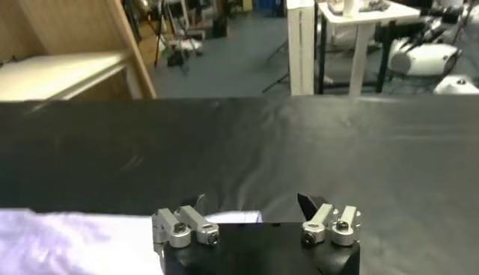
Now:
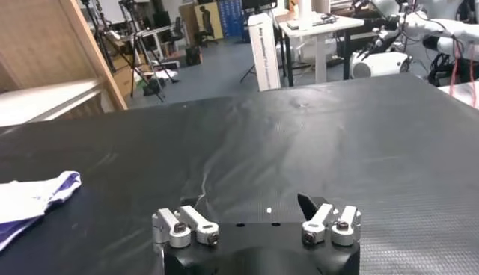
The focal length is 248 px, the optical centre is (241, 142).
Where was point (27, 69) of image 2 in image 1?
[55, 33]
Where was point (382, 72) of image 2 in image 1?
[424, 65]
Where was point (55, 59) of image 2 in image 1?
[83, 26]
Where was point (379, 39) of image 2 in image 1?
[429, 30]
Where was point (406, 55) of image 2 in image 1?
[455, 49]
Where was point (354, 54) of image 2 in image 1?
[395, 42]
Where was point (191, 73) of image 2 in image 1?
[216, 46]
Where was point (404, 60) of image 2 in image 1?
[452, 55]
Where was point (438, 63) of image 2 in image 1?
out of view
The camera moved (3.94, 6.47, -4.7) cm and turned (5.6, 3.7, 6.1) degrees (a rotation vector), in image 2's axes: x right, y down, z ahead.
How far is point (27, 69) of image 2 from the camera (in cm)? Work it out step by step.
In image 1: (55, 33)
Lens distortion: small
Corrected for the turn = (55, 33) rotated by (-5.6, -3.7, -6.1) degrees = (26, 77)
Disparity in y = 77 - 69 = 8 px, too small to triangulate
Estimated depth ≈ 151.9 cm
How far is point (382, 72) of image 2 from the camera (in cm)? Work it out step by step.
In image 1: (424, 65)
Lens distortion: small
Corrected for the turn = (424, 65) rotated by (-5.6, -3.7, -6.1) degrees = (389, 77)
Disparity in x = 389 - 382 = 7 px, too small to triangulate
Estimated depth ≈ 243.1 cm
